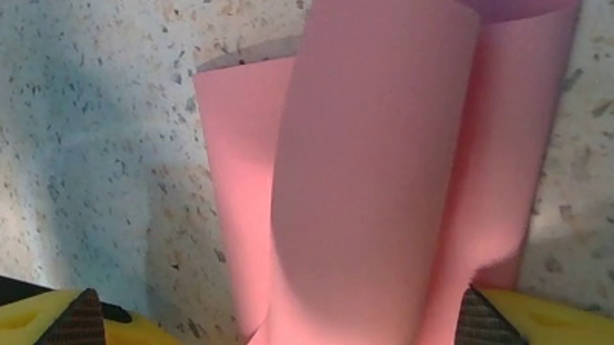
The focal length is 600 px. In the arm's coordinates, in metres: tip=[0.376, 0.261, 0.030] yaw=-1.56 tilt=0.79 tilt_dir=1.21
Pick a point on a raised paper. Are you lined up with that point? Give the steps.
Raised paper: pixel (377, 182)
Where the gripper would land if lowered vertically: (297, 309)
Gap right in the image ~ 0.013 m
Gap up in the image ~ 0.024 m
Image right, in the arm's axes = (cos(yaw), sin(yaw)) = (cos(-1.56), sin(-1.56)) = (0.011, -1.000)
Image up, in the arm's axes = (-sin(yaw), cos(yaw)) = (1.000, 0.011)
Move = gap right * image right + gap up * image up = 0.013 * (0.011, -1.000) + 0.024 * (1.000, 0.011) = (0.024, -0.013) m
New position = tip + move = (0.376, 0.261) + (0.024, -0.013) = (0.400, 0.248) m
Length of the move = sqrt(0.024**2 + (-0.013)**2) = 0.027 m
Lined up (within 0.02 m)? 0.027 >= 0.02, so no
